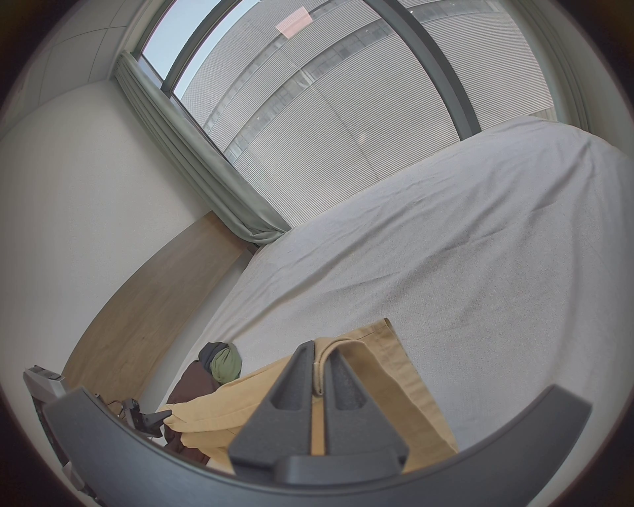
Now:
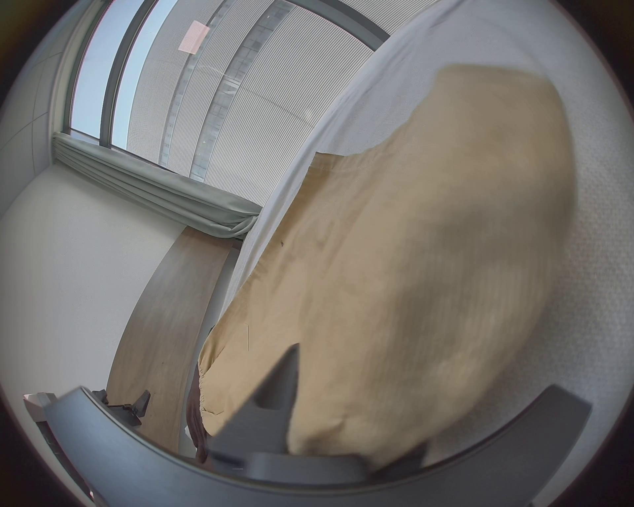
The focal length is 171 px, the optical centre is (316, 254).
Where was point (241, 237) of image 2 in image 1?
[258, 244]
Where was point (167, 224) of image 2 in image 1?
[194, 200]
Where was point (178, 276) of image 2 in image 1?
[186, 260]
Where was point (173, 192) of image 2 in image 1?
[212, 175]
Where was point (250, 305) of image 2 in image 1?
hidden
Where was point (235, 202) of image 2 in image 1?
[267, 211]
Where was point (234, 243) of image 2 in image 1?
[249, 246]
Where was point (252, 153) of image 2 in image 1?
[303, 175]
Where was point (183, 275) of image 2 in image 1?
[191, 261]
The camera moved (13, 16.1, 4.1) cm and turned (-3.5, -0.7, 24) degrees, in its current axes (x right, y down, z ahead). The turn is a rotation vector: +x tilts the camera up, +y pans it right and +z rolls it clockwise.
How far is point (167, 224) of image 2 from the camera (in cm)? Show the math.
In image 1: (194, 200)
Lens distortion: too large to triangulate
Depth ~ 103.7 cm
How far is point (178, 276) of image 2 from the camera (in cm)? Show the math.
In image 1: (186, 260)
Lens distortion: too large to triangulate
Depth ~ 86.0 cm
